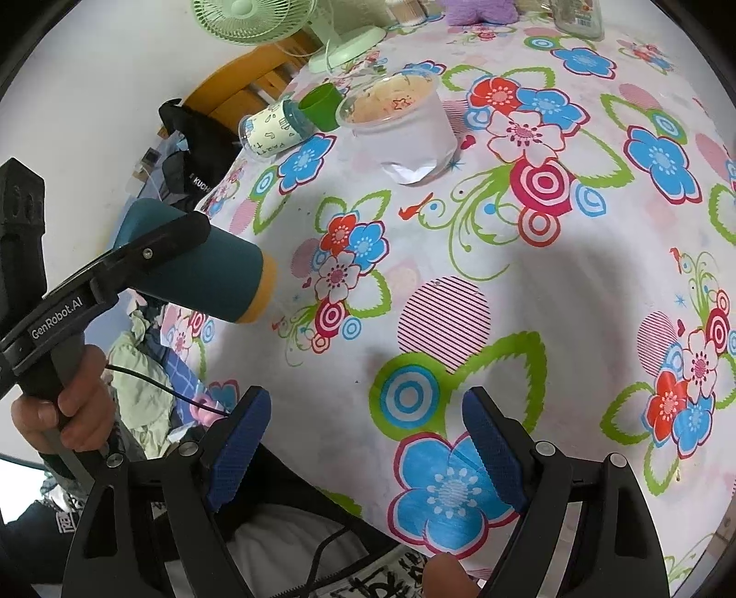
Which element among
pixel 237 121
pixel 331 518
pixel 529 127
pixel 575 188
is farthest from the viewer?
pixel 237 121

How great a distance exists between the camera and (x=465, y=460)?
139 mm

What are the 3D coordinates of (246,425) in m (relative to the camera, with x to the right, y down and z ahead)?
(-0.042, 0.039, 0.088)

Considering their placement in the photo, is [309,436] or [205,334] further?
[205,334]

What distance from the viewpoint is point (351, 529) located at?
1.049 feet

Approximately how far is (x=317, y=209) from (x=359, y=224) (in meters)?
0.06

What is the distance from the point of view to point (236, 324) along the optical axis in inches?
10.63

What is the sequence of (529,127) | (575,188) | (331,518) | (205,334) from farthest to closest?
(331,518)
(205,334)
(529,127)
(575,188)

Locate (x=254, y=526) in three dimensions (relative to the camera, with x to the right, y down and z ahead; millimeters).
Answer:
(-160, 302, 301)

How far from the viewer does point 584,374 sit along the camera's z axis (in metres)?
0.12

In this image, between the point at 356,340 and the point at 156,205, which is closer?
the point at 156,205

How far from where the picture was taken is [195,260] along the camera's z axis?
12.8 centimetres

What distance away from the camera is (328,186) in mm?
255

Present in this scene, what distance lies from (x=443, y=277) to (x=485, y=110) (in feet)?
0.56

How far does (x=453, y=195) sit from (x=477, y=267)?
60 millimetres

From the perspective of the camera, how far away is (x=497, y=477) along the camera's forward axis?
7.6cm

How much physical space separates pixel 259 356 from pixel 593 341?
253 mm

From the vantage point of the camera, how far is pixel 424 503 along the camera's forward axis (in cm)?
14.2

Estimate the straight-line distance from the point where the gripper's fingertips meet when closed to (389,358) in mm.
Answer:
53

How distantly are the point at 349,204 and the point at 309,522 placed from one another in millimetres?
414

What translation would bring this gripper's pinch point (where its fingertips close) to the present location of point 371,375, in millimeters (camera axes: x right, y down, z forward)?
(2, 2, 53)

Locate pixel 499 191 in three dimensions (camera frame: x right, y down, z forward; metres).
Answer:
(0.093, -0.086, 0.167)

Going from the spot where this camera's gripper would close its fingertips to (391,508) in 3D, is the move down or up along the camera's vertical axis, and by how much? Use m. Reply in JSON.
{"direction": "down", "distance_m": 0.087}

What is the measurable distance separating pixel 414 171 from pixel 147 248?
0.579 feet

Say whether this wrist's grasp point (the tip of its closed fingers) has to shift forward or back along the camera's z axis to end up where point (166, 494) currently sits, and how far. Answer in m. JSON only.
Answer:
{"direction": "back", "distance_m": 0.081}

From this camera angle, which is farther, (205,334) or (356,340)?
(205,334)

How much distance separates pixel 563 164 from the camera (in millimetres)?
146
